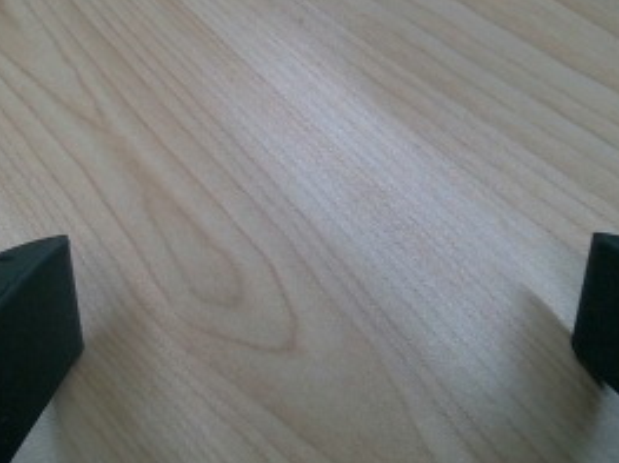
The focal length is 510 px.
Tell me whether the spot at pixel column 293, row 66 is closer to the camera than the spot at pixel column 511, row 297. Reply YES or NO. Answer: NO
How far is the spot at pixel column 540, row 313 located from the spot at pixel column 467, row 299 (inches)? Tell me briefly. Answer: Roughly 0.6 inches.
Estimate the real-world distance between the spot at pixel column 285, row 45 and the spot at pixel column 293, row 66. [inches] Tell me briefly. Answer: It's about 0.3 inches.
Give me the direct distance from the spot at pixel column 481, row 278 to the spot at pixel column 238, row 57. [inches] Tell me briefly. Answer: Close to 3.1 inches.
What's the depth of the spot at pixel column 540, row 313 in this frame (inches)? Tell me briefly. Answer: The depth is 4.2 inches.
Guess how far the spot at pixel column 467, row 299 is from the lens. [inches] Tell me briefly. Answer: I'd say 4.2 inches.
